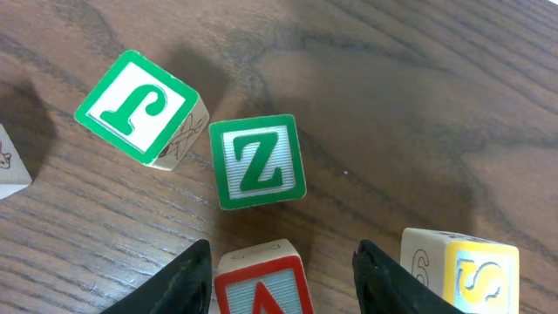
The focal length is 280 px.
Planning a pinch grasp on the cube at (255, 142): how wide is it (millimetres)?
About 29 mm

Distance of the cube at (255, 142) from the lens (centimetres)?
About 9.6 cm

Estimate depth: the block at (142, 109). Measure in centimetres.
About 9.3 cm

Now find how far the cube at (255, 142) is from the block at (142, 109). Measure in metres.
About 0.038 m

